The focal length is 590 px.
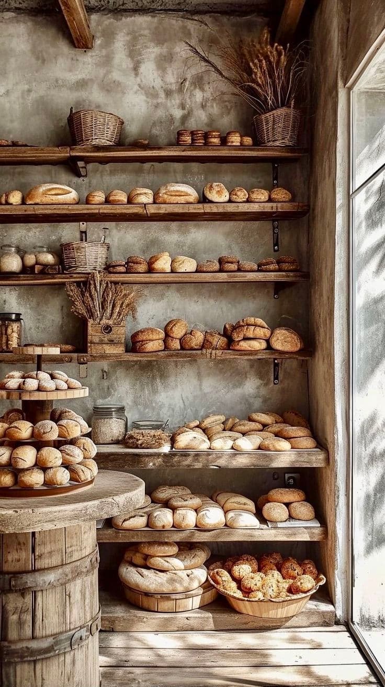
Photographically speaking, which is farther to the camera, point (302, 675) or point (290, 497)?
point (290, 497)

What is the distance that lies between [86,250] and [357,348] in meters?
1.75

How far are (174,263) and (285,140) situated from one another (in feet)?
3.43

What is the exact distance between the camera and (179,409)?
402cm

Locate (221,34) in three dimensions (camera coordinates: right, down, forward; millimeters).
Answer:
(194, -2101, 3996)

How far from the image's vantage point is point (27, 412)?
2.43 metres

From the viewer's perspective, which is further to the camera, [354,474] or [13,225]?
[13,225]

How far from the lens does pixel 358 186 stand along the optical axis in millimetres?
3172

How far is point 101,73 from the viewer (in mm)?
4016

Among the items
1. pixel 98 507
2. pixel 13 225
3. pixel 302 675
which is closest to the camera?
pixel 98 507

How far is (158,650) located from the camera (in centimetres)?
305

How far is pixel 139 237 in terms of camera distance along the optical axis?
4.02 metres

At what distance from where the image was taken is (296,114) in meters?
3.70

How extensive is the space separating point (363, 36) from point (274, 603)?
2911 millimetres

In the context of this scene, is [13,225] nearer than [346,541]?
No

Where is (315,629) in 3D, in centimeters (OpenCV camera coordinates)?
(68, 157, 323)

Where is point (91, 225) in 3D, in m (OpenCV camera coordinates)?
(-0.69, -0.80, 4.01)

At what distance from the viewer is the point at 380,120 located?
2.87m

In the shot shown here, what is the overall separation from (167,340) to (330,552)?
1586 mm

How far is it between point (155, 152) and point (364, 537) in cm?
257

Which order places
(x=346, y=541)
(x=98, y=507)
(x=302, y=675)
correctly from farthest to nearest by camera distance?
(x=346, y=541) > (x=302, y=675) > (x=98, y=507)

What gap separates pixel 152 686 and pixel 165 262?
231cm

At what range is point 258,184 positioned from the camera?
4027mm
